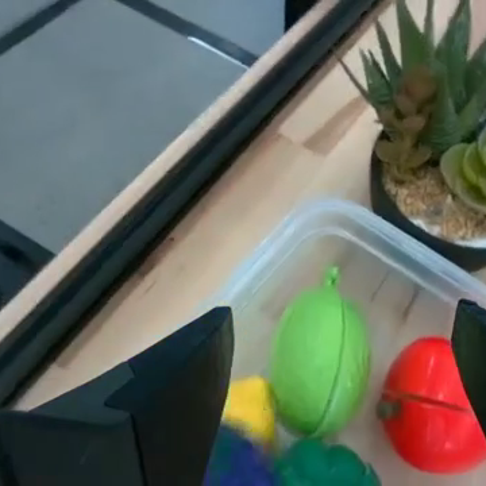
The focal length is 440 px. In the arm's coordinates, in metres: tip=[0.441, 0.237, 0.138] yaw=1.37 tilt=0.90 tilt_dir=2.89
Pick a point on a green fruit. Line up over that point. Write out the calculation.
Green fruit: pixel (320, 358)
Spot straight below the gripper: (309, 404)
Gap right in the image ≈ 0.004 m
Gap up in the image ≈ 0.018 m
Image right, in the arm's axes = (cos(yaw), sin(yaw)) = (cos(1.37), sin(1.37)) = (0.199, 0.980)
Image up, in the arm's axes = (-sin(yaw), cos(yaw)) = (-0.980, 0.199)
Move = gap right × image right + gap up × image up = 0.004 × (0.199, 0.980) + 0.018 × (-0.980, 0.199) = (-0.017, 0.008) m
New position = tip + move = (0.441, 0.237) + (-0.017, 0.008) = (0.424, 0.245) m
Length of the move = √((-0.017)² + 0.008²) = 0.019 m
Already lined up (within 0.02 m)? 0.019 < 0.02, so yes
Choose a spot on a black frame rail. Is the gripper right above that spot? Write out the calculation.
Black frame rail: pixel (134, 230)
Spot straight below the gripper: (309, 404)
Gap right in the image ≈ -0.099 m
Gap up in the image ≈ 0.098 m
Image right, in the arm's axes = (cos(yaw), sin(yaw)) = (cos(1.37), sin(1.37)) = (0.199, 0.980)
Image up, in the arm's axes = (-sin(yaw), cos(yaw)) = (-0.980, 0.199)
Move = gap right × image right + gap up × image up = -0.099 × (0.199, 0.980) + 0.098 × (-0.980, 0.199) = (-0.116, -0.078) m
New position = tip + move = (0.441, 0.237) + (-0.116, -0.078) = (0.325, 0.159) m
Length of the move = √((-0.116)² + (-0.078)²) = 0.140 m
Lined up (within 0.02 m)? 0.140 ≥ 0.02, so no
